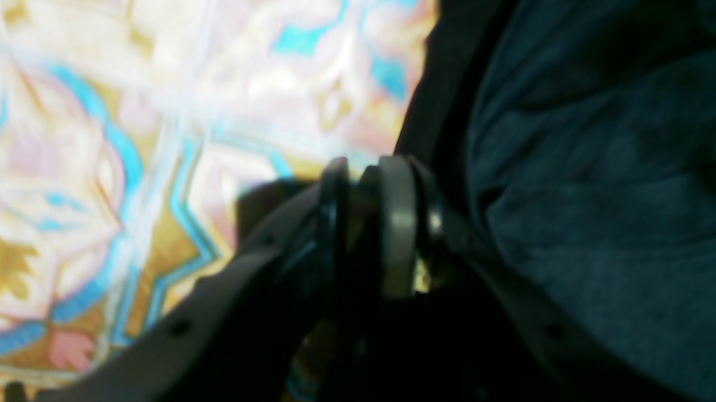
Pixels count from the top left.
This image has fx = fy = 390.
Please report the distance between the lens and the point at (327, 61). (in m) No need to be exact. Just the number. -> 0.16
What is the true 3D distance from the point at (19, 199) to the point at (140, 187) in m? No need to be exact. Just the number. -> 0.04
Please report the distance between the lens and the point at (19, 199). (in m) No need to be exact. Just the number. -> 0.14
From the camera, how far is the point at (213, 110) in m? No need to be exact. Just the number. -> 0.15
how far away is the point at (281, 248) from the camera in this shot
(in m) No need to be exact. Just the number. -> 0.09
